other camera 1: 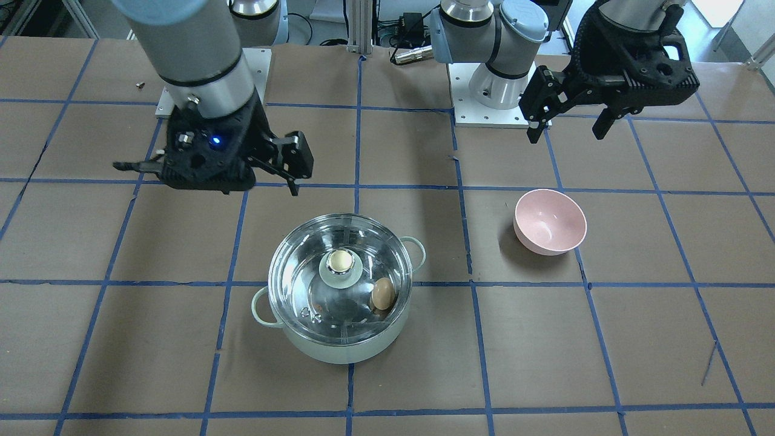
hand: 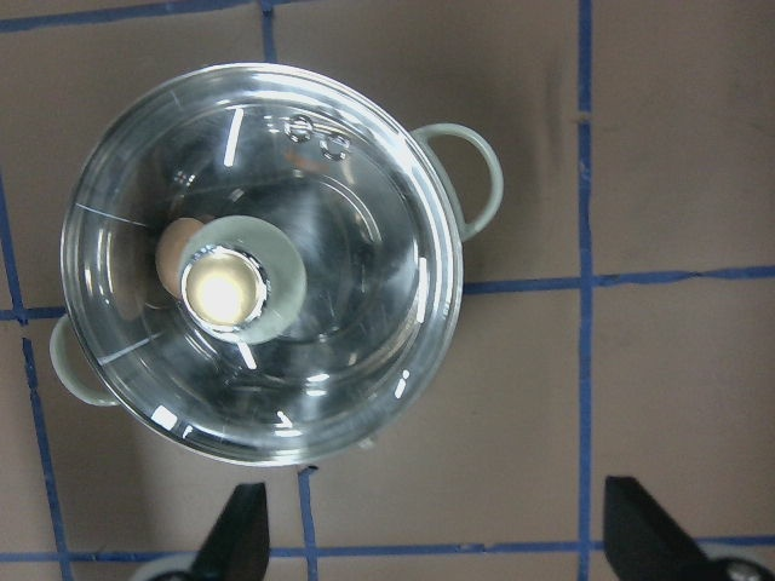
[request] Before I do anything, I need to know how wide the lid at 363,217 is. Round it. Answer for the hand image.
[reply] 24 cm
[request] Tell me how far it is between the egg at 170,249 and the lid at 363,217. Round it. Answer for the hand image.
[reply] 13 cm
